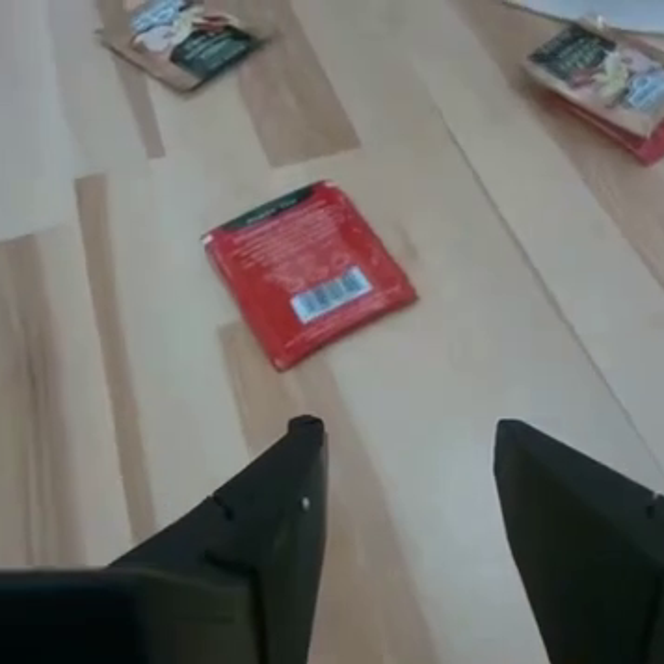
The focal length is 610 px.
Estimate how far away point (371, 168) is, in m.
0.280
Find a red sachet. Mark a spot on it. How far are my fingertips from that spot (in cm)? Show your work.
Where the fingertips would meet: at (413, 440), depth ≈ 10.9 cm
Red sachet: at (309, 270), depth ≈ 24.6 cm
Forward = object depth - fingertip depth = 24.6 - 10.9 = 13.7 cm
Right of the fingertips ≈ -2.9 cm
Down from the fingertips ≈ -4.6 cm
Straight-line distance = sqrt(forward^2 + right^2 + down^2) = sqrt(13.7^2 + (-2.9)^2 + (-4.6)^2) = 14.7 cm
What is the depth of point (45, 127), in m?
0.295
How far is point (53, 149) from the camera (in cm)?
28.7
